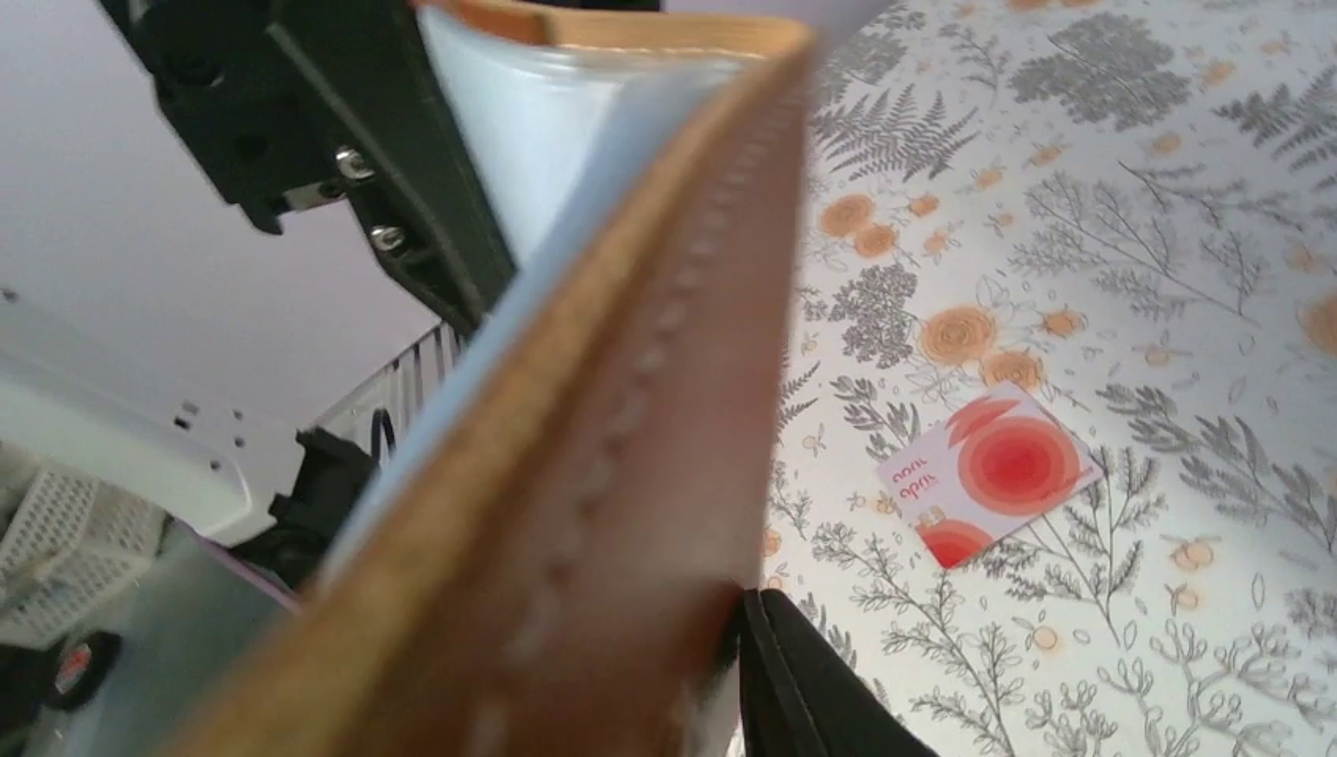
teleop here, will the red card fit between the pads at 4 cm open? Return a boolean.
false
